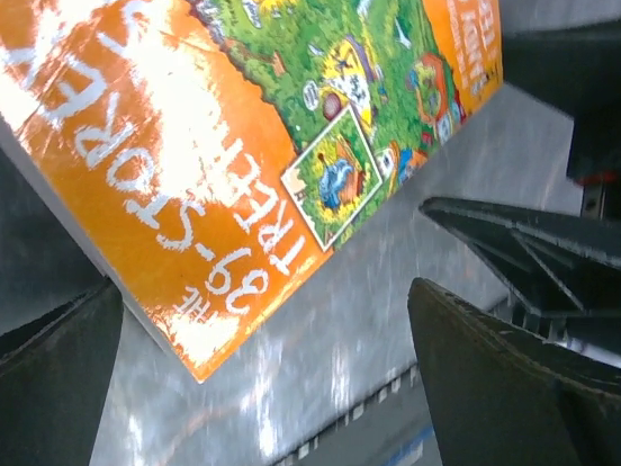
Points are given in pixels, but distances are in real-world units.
The direct distance between the spot at column 195, row 136 and the spot at column 152, row 352 works out to 83 mm.
As far as I can tell, the spot at column 195, row 136 is 127 mm from the camera.
Seen from the camera, the spot at column 522, row 24 lies at a depth of 285 mm.
The camera sees the spot at column 290, row 392 at a depth of 228 mm.
The spot at column 122, row 73 has a depth from the camera of 109 mm.
The distance of the spot at column 290, row 392 from the spot at column 507, row 306 is about 220 mm.
Between the spot at column 507, row 306 and the spot at column 152, row 352, the lens is nearest to the spot at column 152, row 352.
